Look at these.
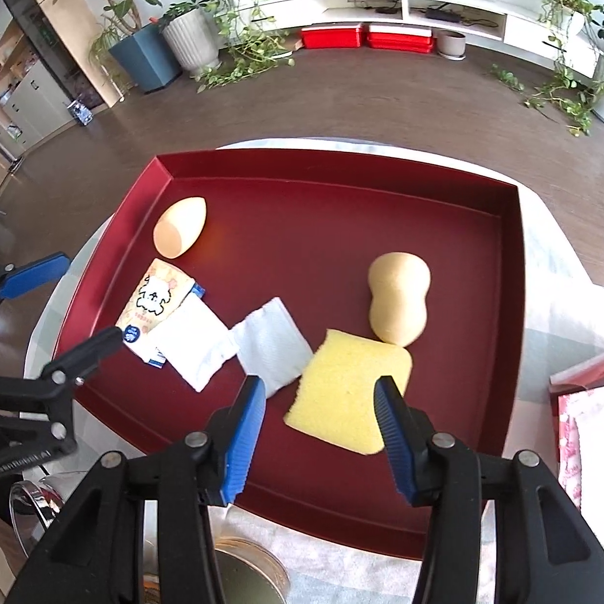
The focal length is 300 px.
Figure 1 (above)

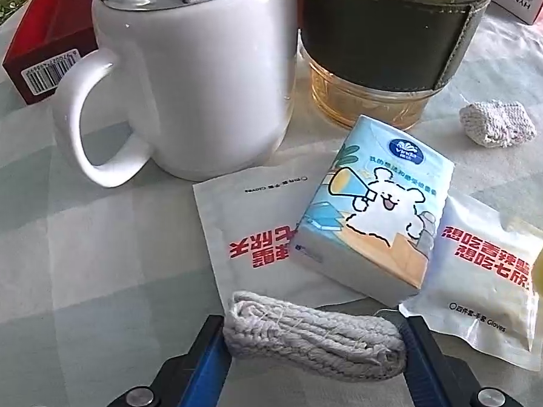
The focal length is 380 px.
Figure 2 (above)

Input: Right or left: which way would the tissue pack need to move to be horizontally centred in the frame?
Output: Left.
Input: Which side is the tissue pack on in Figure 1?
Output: Left.
